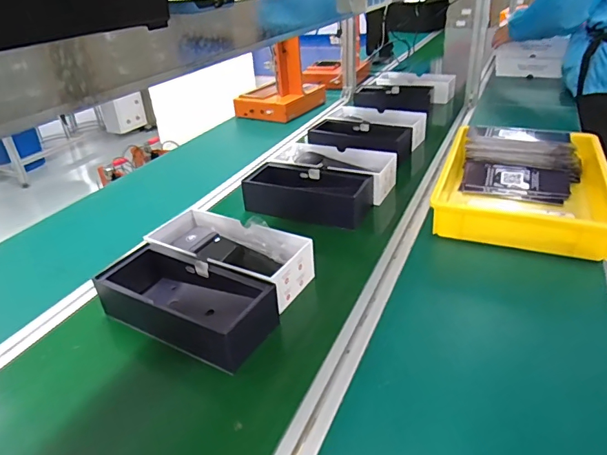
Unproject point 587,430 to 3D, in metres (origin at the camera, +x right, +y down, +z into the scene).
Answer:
(0.300, 0.214, 0.471)

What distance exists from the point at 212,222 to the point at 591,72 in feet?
4.27

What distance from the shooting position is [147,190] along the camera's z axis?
1.41 meters

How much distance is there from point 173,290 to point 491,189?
667 mm

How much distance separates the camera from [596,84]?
4.591 feet

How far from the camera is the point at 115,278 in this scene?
680 millimetres

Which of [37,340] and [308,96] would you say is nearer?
[37,340]

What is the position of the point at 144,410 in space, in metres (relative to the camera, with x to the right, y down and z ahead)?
(-0.251, 0.288, 0.701)

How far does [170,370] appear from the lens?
730 millimetres

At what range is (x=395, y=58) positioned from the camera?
7.187ft

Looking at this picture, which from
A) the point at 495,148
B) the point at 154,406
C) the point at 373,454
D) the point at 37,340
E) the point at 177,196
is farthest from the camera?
the point at 177,196

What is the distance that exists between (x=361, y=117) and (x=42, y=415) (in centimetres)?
104.0

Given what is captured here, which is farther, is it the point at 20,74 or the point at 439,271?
the point at 439,271

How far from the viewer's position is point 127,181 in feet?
4.51

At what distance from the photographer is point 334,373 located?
22.30 inches

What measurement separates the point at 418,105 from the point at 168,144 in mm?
1789

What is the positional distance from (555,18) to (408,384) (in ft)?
4.53

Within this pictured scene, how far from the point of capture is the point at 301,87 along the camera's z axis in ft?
4.99

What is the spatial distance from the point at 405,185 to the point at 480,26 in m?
0.63

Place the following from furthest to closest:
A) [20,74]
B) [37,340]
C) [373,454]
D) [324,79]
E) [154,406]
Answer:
[324,79] > [154,406] > [37,340] > [373,454] > [20,74]

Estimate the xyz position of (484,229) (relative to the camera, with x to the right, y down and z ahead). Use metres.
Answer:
(0.311, 0.004, 0.764)

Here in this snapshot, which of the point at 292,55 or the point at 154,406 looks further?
the point at 292,55

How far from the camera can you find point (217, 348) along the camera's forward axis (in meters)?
0.56
